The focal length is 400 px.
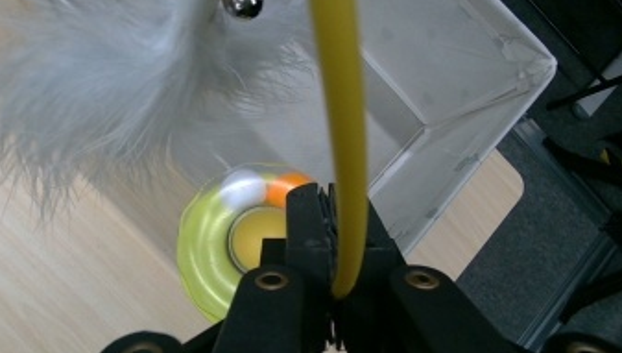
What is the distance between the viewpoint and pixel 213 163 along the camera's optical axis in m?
0.46

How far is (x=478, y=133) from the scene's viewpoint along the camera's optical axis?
0.37 metres

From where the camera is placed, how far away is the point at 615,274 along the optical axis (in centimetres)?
121.7

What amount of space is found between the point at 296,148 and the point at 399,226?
188 millimetres

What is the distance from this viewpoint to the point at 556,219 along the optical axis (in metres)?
1.33

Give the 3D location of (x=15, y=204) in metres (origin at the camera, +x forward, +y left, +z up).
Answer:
(0.402, 0.312, -0.029)

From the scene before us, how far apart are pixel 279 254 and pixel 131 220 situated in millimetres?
386

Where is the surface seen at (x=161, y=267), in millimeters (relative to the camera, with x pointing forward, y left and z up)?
(429, 165, -100)

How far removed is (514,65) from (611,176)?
1.11 meters

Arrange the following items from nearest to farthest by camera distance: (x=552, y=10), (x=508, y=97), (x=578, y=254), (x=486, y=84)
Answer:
(x=508, y=97)
(x=486, y=84)
(x=578, y=254)
(x=552, y=10)

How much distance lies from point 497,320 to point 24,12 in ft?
4.37

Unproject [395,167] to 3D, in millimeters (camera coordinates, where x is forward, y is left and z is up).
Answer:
(513, -106, 11)

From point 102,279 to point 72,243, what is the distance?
51mm

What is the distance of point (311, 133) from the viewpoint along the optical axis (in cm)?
49.5

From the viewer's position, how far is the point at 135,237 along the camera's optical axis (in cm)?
42.7

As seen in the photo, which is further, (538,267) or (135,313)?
(538,267)

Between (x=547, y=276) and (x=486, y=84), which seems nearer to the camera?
(x=486, y=84)

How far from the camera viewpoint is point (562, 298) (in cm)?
128.6

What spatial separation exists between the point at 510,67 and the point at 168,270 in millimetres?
402

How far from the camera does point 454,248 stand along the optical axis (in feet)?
1.71

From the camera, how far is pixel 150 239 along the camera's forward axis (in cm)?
43.1

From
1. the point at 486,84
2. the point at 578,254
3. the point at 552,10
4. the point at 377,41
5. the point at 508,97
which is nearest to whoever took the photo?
the point at 508,97

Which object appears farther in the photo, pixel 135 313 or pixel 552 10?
pixel 552 10
